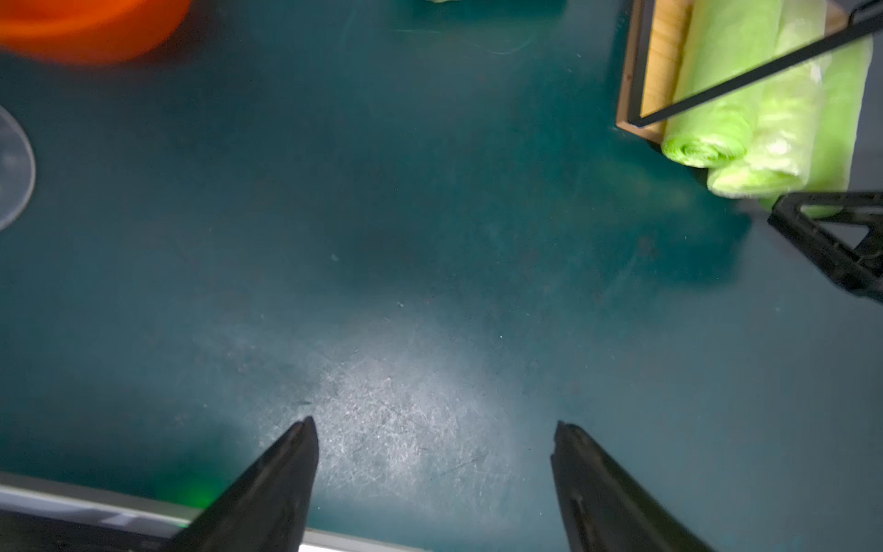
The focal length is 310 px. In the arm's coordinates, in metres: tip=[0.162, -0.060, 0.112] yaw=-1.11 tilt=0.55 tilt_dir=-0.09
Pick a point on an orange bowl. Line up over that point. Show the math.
Orange bowl: pixel (133, 20)
Where the gripper would land: (386, 350)
Offset right in the image ≈ -0.104 m
Offset up in the image ≈ 0.140 m
Image right, in the arm's axes = (cos(yaw), sin(yaw)) = (cos(-1.11), sin(-1.11)) = (0.445, -0.896)
Image up, in the arm's axes = (-sin(yaw), cos(yaw)) = (0.896, 0.445)
Move = offset right · image right + offset up · image up = -0.104 · (0.445, -0.896) + 0.140 · (0.896, 0.445) = (0.079, 0.155) m
New position = tip + move = (0.162, -0.060) + (0.079, 0.155) = (0.241, 0.095) m
Length of the move = √(0.079² + 0.155²) = 0.174 m
Already lined up (within 0.02 m)? 0.174 ≥ 0.02, so no
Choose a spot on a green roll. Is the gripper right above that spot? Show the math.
Green roll: pixel (734, 27)
Where the gripper would land: (386, 350)
Offset right in the image ≈ 0.233 m
Offset up in the image ≈ 0.205 m
Image right, in the arm's axes = (cos(yaw), sin(yaw)) = (cos(-1.11), sin(-1.11)) = (0.445, -0.896)
Image up, in the arm's axes = (-sin(yaw), cos(yaw)) = (0.896, 0.445)
Move = offset right · image right + offset up · image up = 0.233 · (0.445, -0.896) + 0.205 · (0.896, 0.445) = (0.287, -0.118) m
New position = tip + move = (0.162, -0.060) + (0.287, -0.118) = (0.449, -0.178) m
Length of the move = √(0.287² + (-0.118)²) = 0.310 m
Lined up (within 0.02 m)? 0.310 ≥ 0.02, so no
